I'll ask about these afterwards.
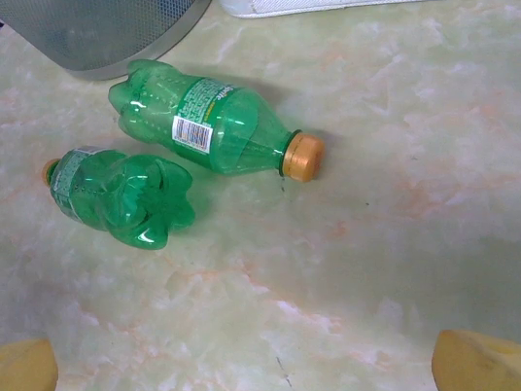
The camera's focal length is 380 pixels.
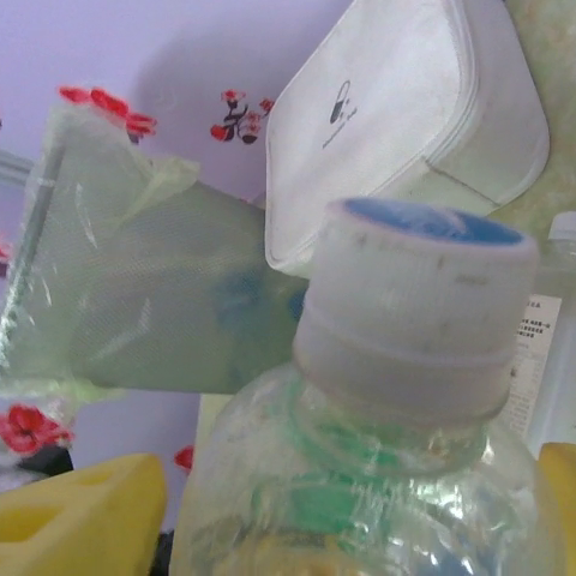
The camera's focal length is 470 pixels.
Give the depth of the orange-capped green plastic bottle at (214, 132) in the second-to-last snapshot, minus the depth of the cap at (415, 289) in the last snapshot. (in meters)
0.164 meters
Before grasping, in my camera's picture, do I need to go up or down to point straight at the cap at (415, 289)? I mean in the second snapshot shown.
Up
